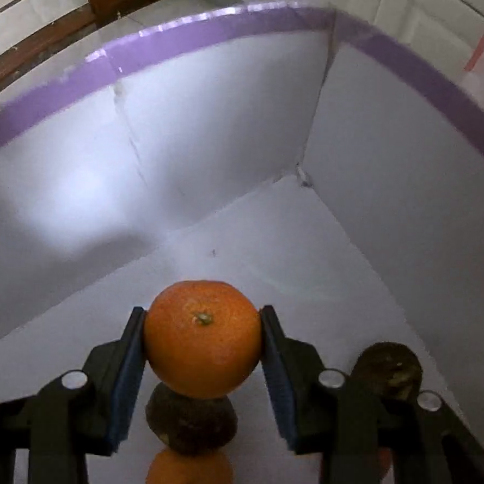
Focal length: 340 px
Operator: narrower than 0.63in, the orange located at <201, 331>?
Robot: No
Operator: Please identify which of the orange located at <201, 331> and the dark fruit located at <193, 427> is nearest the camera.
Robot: orange
